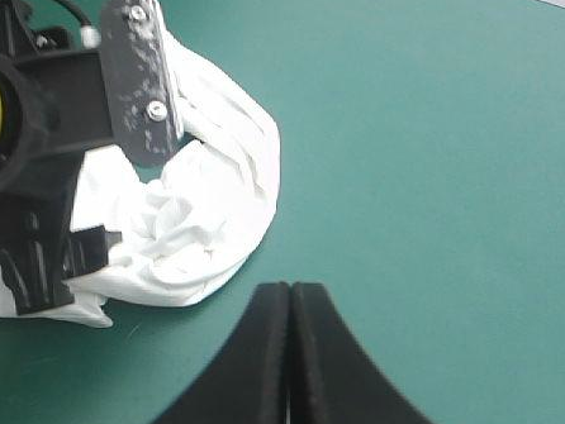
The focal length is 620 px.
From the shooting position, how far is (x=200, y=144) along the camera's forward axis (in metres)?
0.520

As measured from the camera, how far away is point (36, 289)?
1.023 ft

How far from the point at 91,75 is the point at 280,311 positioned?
7.92 inches

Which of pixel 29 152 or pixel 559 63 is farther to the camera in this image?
pixel 559 63

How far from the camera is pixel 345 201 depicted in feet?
1.725

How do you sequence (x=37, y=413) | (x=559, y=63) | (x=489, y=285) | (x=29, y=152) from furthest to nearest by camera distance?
(x=559, y=63) > (x=489, y=285) > (x=37, y=413) > (x=29, y=152)

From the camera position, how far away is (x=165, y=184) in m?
0.497

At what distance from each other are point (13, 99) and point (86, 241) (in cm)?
9.6

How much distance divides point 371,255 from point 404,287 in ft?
0.118

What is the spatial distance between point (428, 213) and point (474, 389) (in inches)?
5.65

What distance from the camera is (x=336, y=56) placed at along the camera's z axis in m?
0.598

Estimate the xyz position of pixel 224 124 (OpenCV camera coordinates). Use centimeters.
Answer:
(-5.0, -7.5, 53.4)

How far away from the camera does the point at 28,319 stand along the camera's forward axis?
437 millimetres

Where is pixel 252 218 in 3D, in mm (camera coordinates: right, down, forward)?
(-24, 5, 496)

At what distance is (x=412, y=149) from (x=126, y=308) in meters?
0.283

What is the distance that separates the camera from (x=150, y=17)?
261 mm

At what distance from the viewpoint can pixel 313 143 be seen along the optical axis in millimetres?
546

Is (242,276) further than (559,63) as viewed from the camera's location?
No

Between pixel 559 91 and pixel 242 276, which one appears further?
pixel 559 91

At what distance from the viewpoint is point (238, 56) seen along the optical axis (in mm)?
574

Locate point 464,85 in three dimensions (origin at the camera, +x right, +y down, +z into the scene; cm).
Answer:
(18.0, -12.5, 61.3)

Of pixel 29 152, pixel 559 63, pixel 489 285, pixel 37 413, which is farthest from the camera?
pixel 559 63

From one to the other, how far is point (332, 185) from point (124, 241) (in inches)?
7.08
